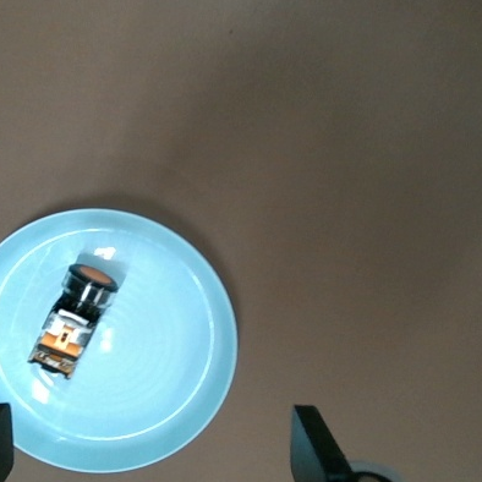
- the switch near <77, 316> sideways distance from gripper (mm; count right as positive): -54
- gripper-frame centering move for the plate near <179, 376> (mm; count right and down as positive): (8, 40)
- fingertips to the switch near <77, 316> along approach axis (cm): 12.9
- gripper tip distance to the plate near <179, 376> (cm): 17.2
